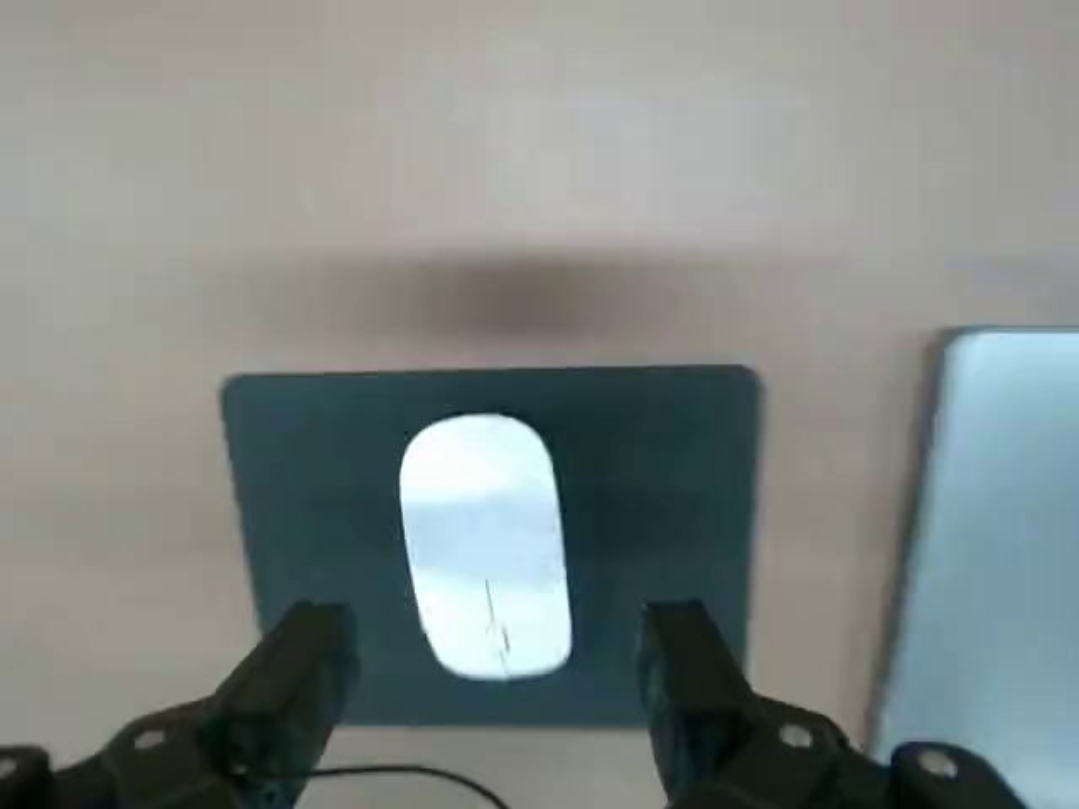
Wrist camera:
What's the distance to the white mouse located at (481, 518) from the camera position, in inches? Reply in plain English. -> It's about 8.9in away.
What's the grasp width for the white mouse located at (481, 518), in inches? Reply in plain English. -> I'd estimate 2.2in.
